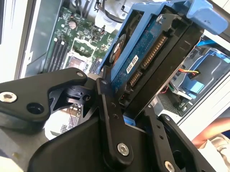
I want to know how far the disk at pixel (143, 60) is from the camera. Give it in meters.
0.100 meters.
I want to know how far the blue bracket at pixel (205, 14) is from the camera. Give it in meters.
0.074 meters.
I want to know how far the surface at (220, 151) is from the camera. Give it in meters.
0.876 meters.
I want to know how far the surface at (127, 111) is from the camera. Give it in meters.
0.114 meters.
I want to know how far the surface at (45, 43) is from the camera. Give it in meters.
0.385 meters.
